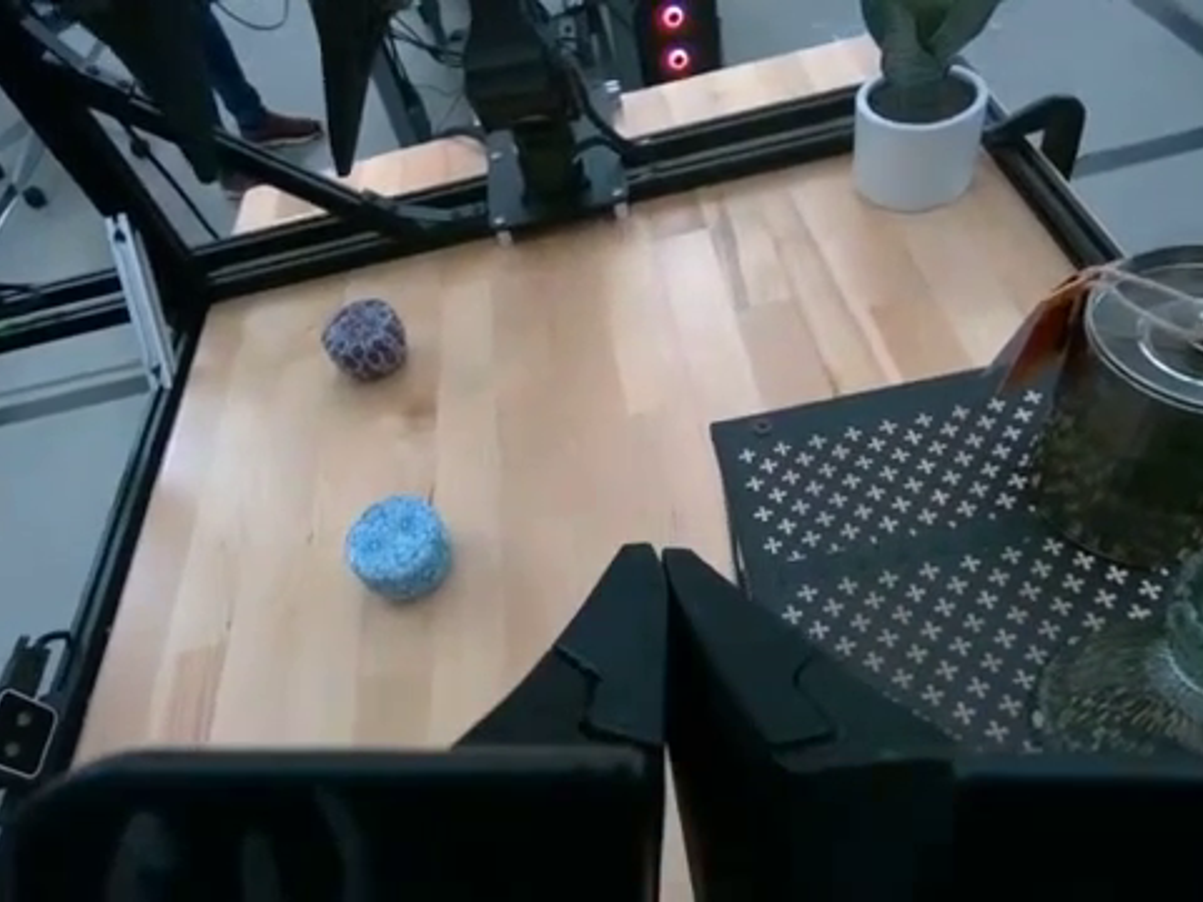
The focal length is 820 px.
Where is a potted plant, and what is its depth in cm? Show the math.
Position in the image: (923, 103)
Edges: (859, 99), (986, 108)
Size in pixels = √((986 - 859)² + (108 - 99)²) = 127 px
Real size ≈ 9.3 cm
Distance = focal length × real size / size in pixels = 820 × 9.3 / 127 = 60.0 cm
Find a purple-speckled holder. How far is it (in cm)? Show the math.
Position in the image: (367, 336)
Edges: (339, 311), (394, 366)
Size in pixels = √((394 - 339)² + (366 - 311)²) = 78 px
Real size ≈ 6.2 cm
Distance = focal length × real size / size in pixels = 820 × 6.2 / 78 = 65.2 cm
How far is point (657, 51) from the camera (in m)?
2.217
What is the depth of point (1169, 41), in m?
2.101
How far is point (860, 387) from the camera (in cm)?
55.0
